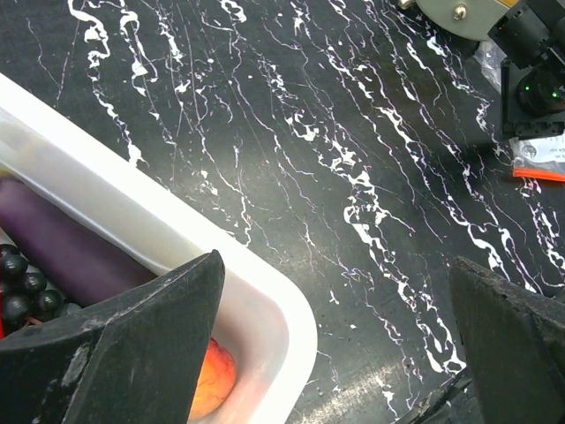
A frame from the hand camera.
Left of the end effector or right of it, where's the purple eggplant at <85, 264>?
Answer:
Left
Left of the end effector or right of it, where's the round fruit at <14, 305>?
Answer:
Left
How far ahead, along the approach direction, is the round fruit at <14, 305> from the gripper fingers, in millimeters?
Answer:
About 36 millimeters
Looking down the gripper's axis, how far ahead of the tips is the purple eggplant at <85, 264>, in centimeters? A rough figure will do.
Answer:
About 7 centimeters
